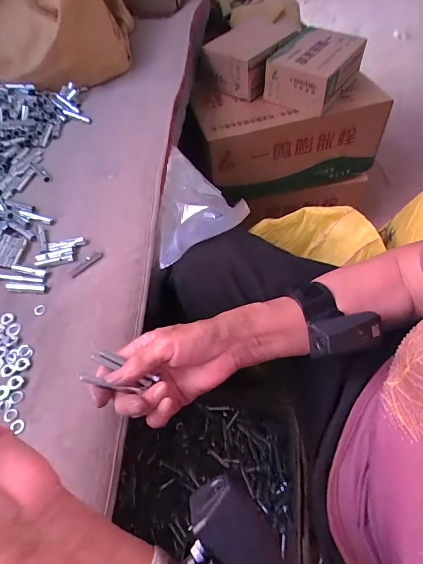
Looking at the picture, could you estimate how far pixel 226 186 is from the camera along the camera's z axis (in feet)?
2.508

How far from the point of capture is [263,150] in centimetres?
73.2

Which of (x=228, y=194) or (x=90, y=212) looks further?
(x=228, y=194)

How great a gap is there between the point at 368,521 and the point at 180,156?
1.685 feet

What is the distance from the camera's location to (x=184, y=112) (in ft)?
2.183

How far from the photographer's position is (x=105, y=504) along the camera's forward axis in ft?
0.991

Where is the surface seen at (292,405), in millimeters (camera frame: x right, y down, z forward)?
(141, 215, 640)

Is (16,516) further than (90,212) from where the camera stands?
No

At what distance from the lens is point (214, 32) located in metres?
0.915

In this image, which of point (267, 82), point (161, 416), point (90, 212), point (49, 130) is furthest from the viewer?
point (267, 82)

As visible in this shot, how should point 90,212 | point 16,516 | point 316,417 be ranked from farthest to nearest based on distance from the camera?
point 316,417
point 90,212
point 16,516

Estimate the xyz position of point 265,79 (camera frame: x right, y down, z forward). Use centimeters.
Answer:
(10.3, -38.8, 70.4)

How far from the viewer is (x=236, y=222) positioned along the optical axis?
0.452 m

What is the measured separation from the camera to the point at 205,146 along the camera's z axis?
0.671 meters

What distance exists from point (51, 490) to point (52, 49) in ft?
2.204

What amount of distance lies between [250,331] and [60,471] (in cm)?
20.2

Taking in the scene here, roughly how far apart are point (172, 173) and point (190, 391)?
334 mm

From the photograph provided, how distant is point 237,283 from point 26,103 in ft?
1.496

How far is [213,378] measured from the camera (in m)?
0.332

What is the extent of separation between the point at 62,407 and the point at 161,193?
30.1 centimetres

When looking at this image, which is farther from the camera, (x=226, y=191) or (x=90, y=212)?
(x=226, y=191)

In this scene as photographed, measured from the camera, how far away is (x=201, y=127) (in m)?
0.689

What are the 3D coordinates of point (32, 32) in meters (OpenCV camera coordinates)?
(-0.282, -0.393, 0.582)
